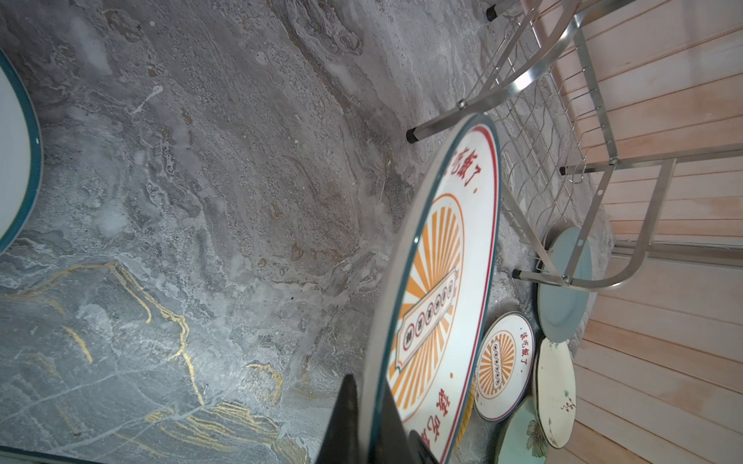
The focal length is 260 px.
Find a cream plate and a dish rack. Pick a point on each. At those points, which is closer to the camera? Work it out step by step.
Cream plate: at (555, 374), depth ≈ 54.2 cm
Dish rack: at (545, 168), depth ≈ 49.1 cm
Compare the depths: 49.1 < 54.2
Closer: dish rack
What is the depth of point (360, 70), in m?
0.283
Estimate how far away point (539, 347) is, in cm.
49.1
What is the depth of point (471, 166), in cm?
15.5
